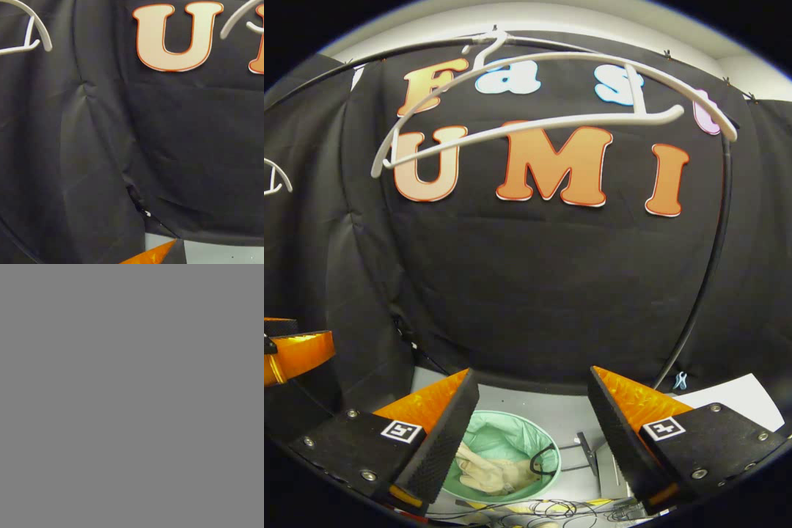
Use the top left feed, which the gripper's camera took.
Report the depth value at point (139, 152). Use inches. 37.6in
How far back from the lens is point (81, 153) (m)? 0.832m
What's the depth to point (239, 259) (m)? 0.832m
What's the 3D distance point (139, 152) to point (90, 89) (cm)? 38.0cm
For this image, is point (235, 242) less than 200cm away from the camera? yes
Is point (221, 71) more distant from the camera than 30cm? yes
